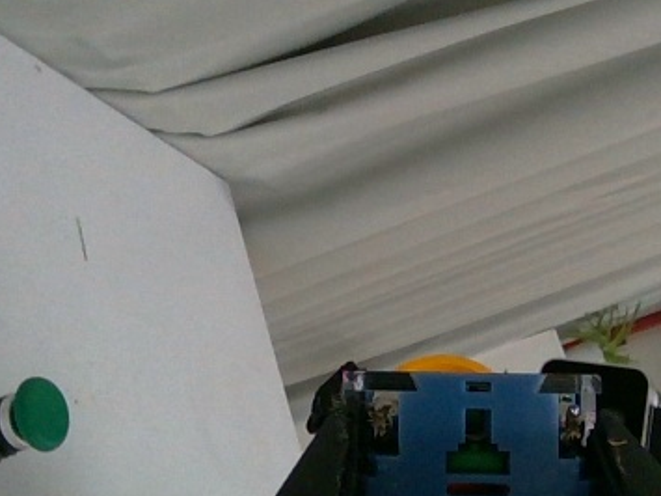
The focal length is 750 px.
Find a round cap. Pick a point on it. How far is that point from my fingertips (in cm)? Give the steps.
Where the fingertips would meet: at (460, 410), depth ≈ 10.2 cm
Round cap: at (41, 409), depth ≈ 37.5 cm
Forward = object depth − fingertip depth = 37.5 − 10.2 = 27.3 cm
Right of the fingertips ≈ -18.8 cm
Down from the fingertips ≈ 5.8 cm
Straight-line distance = √(forward² + right² + down²) = √(27.3² + (-18.8)² + 5.8²) = 33.7 cm
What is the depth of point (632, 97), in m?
0.941
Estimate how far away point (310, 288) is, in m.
1.210
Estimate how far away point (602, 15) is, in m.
0.747
